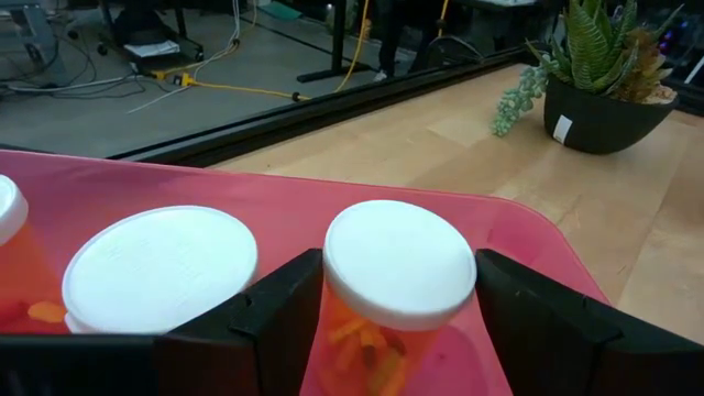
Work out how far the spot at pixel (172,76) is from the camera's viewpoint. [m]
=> 2.38 metres.
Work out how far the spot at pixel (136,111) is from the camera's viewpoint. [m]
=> 1.95 metres.
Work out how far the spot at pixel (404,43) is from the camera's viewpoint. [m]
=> 2.99 metres.
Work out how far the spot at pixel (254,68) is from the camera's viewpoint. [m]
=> 2.69 metres.
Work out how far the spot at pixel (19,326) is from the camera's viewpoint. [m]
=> 0.12 metres.
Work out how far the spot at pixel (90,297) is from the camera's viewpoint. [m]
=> 0.08 metres.
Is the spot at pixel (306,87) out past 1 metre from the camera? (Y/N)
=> Y.
